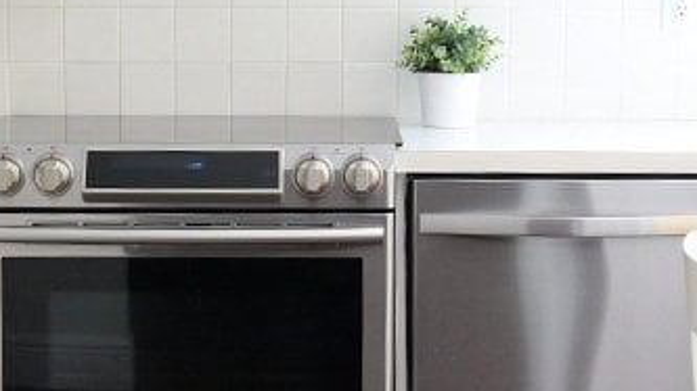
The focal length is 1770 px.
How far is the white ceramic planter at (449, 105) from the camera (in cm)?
377.7
